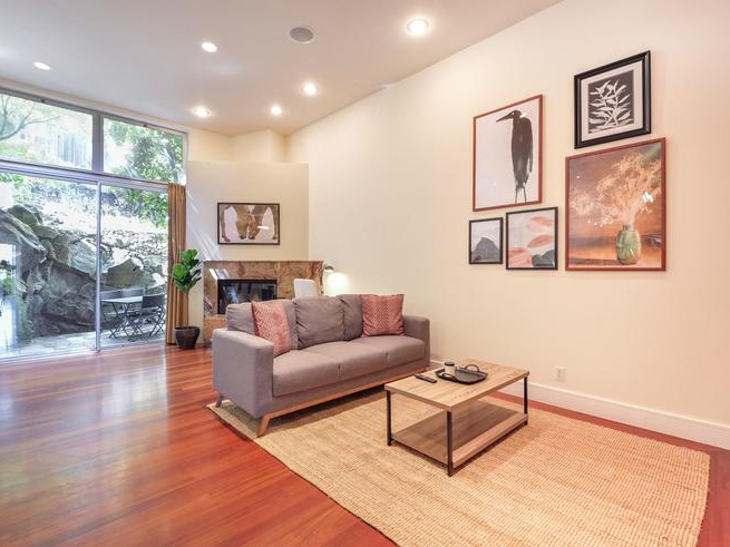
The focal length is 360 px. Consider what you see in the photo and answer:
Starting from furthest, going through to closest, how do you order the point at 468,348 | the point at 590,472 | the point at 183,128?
the point at 183,128
the point at 468,348
the point at 590,472

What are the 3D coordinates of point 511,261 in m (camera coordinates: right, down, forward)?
(1.39, -0.12, 3.47)

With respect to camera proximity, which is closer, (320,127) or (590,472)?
(590,472)

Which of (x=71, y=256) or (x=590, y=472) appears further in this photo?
(x=71, y=256)

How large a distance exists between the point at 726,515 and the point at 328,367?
238cm

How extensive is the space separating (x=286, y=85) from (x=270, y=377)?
376 centimetres

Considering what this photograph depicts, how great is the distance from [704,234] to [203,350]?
18.6 ft

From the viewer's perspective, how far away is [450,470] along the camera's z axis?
2084mm

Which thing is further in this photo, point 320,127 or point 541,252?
point 320,127

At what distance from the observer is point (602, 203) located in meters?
2.93

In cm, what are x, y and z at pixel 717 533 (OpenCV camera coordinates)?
(161, 119, 169)

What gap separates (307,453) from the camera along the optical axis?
7.64 ft

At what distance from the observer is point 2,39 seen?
350cm

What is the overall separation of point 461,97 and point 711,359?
310 centimetres

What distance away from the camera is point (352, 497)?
1.90 m

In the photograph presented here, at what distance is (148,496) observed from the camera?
1.87 m

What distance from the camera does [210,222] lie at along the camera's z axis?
5741 millimetres

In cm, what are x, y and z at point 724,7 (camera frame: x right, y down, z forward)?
(239, -177, 246)

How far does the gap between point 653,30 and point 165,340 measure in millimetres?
6721

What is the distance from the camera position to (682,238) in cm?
260

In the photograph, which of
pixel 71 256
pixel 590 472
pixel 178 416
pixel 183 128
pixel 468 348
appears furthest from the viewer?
pixel 183 128

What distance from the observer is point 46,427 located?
266 centimetres

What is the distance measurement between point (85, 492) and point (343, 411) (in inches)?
69.0
